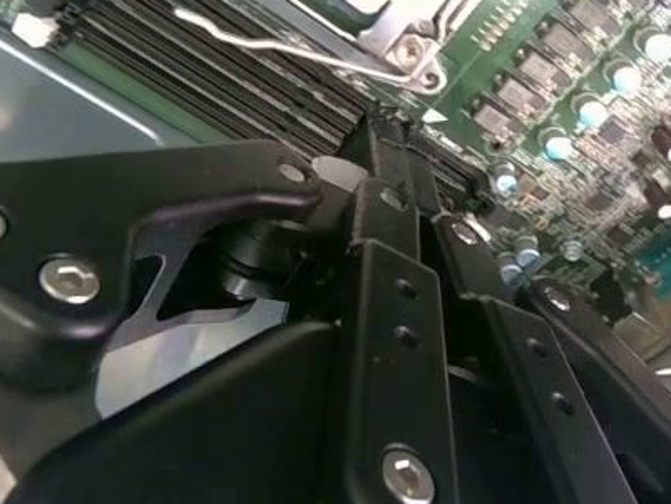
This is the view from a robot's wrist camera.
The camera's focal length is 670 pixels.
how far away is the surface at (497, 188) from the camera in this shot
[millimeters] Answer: 216
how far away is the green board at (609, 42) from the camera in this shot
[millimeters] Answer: 192
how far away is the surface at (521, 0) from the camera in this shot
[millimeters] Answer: 186
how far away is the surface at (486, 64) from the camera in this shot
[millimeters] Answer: 199
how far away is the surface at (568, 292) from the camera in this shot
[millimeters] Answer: 124
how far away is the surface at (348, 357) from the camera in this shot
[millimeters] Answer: 79
